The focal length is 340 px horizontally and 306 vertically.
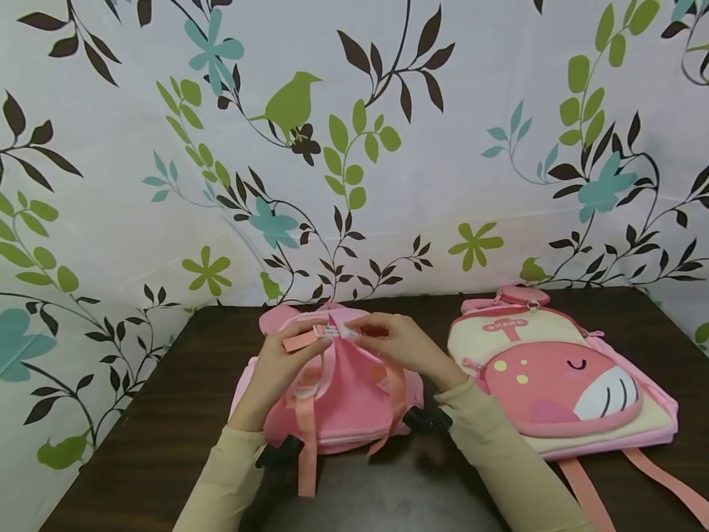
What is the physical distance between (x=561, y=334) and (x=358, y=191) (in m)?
0.429

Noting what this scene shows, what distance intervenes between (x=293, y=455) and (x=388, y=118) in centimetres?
51.4

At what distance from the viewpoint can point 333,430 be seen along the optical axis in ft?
1.569

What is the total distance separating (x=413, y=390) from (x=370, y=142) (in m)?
0.415

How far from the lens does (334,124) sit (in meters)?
0.471

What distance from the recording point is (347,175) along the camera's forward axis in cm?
52.3

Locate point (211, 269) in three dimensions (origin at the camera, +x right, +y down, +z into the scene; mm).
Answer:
(-298, 8, 703)

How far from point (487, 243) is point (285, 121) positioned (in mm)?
422

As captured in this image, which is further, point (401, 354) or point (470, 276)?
point (470, 276)

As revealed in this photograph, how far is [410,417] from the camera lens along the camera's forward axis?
41.5cm

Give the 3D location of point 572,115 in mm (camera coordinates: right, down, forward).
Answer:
(300, -230, 465)

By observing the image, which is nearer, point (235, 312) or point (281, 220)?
point (281, 220)

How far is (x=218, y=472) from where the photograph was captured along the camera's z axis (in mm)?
381

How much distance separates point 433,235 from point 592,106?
29.8cm

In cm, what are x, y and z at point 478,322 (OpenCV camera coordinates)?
(23.1, 11.6, 62.8)

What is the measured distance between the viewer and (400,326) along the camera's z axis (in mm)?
449

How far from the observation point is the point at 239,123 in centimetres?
48.7

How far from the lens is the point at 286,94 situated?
1.477 feet

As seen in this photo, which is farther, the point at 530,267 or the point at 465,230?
the point at 530,267

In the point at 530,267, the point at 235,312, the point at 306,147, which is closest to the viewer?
the point at 306,147

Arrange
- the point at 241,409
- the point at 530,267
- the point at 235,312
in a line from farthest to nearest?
the point at 235,312
the point at 530,267
the point at 241,409

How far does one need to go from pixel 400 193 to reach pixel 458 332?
295 millimetres

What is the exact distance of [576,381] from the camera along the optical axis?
474 mm
